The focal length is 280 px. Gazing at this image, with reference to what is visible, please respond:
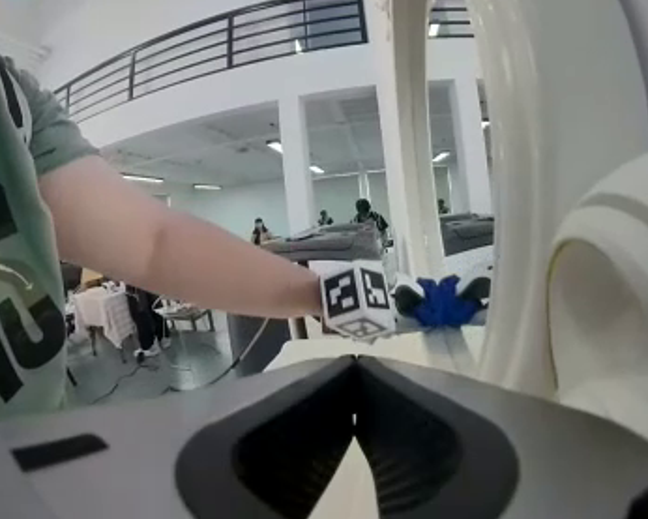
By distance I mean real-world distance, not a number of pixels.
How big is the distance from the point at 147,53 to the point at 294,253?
3.600 meters

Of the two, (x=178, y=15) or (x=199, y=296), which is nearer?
(x=199, y=296)

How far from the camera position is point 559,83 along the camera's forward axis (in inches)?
2.55

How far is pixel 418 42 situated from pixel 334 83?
2226 millimetres

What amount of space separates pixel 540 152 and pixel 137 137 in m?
3.897

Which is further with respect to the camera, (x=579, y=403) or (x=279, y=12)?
(x=279, y=12)

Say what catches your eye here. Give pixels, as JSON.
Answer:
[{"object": "cloth", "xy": [448, 300]}]

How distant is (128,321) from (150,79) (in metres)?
2.703

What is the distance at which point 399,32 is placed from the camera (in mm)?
360

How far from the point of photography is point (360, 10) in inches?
83.53

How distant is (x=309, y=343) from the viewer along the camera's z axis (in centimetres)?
91.3

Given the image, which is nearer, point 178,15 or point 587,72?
point 587,72

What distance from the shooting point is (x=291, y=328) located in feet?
3.435

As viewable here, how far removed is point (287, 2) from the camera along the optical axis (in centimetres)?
224.6

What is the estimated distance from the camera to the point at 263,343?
109.9 cm

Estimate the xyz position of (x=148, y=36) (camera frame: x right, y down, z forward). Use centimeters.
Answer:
(-224.5, -262.6, 259.6)

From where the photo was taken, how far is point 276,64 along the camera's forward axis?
231.1 centimetres

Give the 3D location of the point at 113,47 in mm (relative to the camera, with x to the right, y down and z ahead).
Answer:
(-2886, -2650, 2706)
